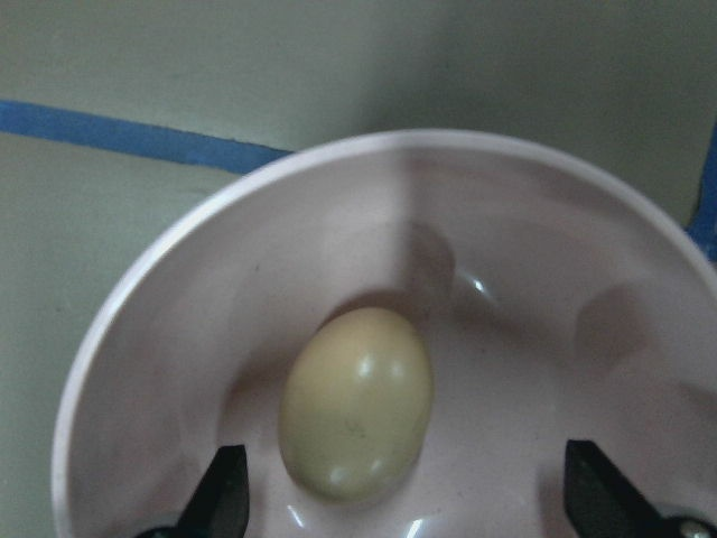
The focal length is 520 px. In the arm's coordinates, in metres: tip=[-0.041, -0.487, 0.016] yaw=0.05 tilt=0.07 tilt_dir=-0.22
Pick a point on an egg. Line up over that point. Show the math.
Egg: at (356, 400)
Going straight down, the gripper lands at: (393, 427)
Offset right in the picture ≈ -0.015 m
Offset up in the picture ≈ 0.028 m
Picture right, in the arm's axes = (cos(yaw), sin(yaw)) = (cos(0.05), sin(0.05)) = (0.999, 0.050)
Picture up, in the arm's axes = (-sin(yaw), cos(yaw)) = (-0.050, 0.999)
Move = offset right * picture right + offset up * picture up = -0.015 * (0.999, 0.050) + 0.028 * (-0.050, 0.999) = (-0.016, 0.027) m
Goal = tip + move = (-0.041, -0.487) + (-0.016, 0.027) = (-0.057, -0.460) m
Length of the move = sqrt((-0.016)^2 + 0.027^2) = 0.031 m
Lined up already (within 0.02 m)? 0.031 >= 0.02, so no
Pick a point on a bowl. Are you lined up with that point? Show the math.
Bowl: at (561, 302)
Going straight down, the gripper lands at: (393, 427)
Offset right in the picture ≈ 0.044 m
Offset up in the picture ≈ 0.050 m
Picture right, in the arm's axes = (cos(yaw), sin(yaw)) = (cos(0.05), sin(0.05)) = (0.999, 0.050)
Picture up, in the arm's axes = (-sin(yaw), cos(yaw)) = (-0.050, 0.999)
Move = offset right * picture right + offset up * picture up = 0.044 * (0.999, 0.050) + 0.050 * (-0.050, 0.999) = (0.041, 0.052) m
Goal = tip + move = (-0.041, -0.487) + (0.041, 0.052) = (0.000, -0.435) m
Length of the move = sqrt(0.041^2 + 0.052^2) = 0.066 m
Lined up (within 0.02 m)? 0.066 >= 0.02, so no
